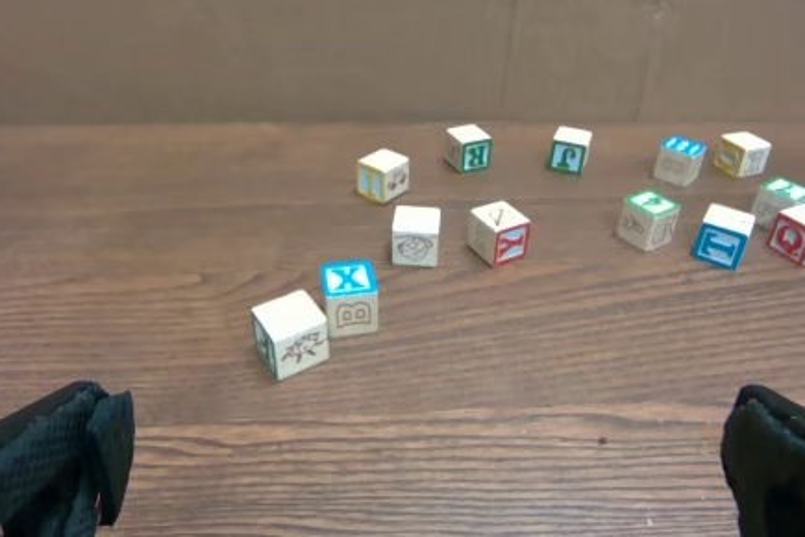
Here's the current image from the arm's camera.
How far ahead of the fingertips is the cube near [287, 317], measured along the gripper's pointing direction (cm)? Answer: In the gripper's forward direction, the gap from the tips to the cube near [287, 317] measures 18.7 centimeters.
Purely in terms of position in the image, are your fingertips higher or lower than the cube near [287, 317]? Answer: The fingertips are lower in the image.
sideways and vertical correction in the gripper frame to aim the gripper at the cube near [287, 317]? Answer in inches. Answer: Aligning the claw with the cube near [287, 317] in the end effector's frame takes 2.4 inches left and 4.7 inches down.
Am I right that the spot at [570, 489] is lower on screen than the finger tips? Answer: Yes.
